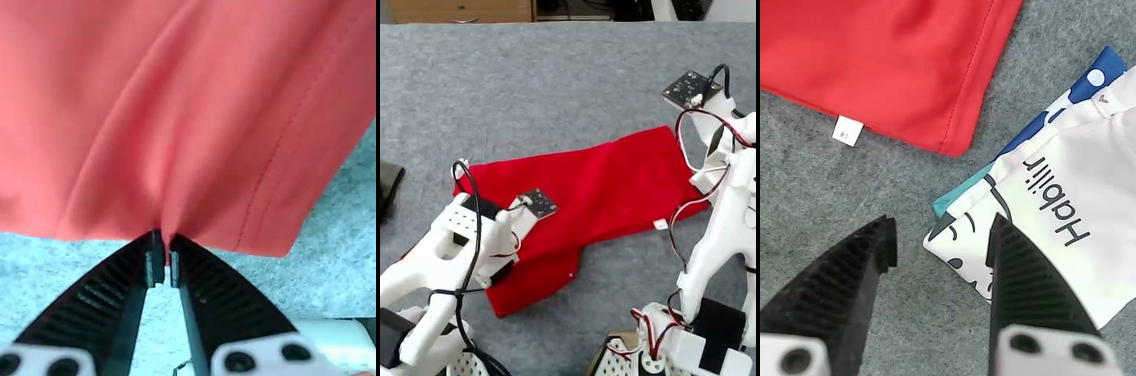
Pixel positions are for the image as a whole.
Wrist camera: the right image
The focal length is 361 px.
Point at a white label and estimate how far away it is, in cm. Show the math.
Position in the image: (848, 130)
Opposite edges: (834, 126), (858, 135)
Size in pixels = √((858 - 834)² + (135 - 126)²) = 26 px
True size ≈ 1.5 cm
Distance from the camera = focal length × true size / size in pixels = 361 × 1.5 / 26 = 20.8 cm
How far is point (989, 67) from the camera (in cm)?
23.1
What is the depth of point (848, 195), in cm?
25.8
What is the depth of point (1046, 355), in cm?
7.2
